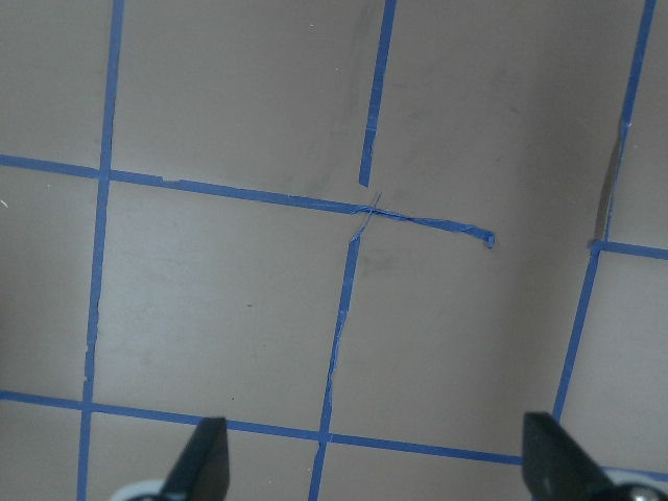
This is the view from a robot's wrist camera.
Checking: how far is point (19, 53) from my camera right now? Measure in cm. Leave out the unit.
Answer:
43.8
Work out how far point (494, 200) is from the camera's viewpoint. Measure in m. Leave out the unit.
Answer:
0.466
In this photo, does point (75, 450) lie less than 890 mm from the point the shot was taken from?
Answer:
Yes
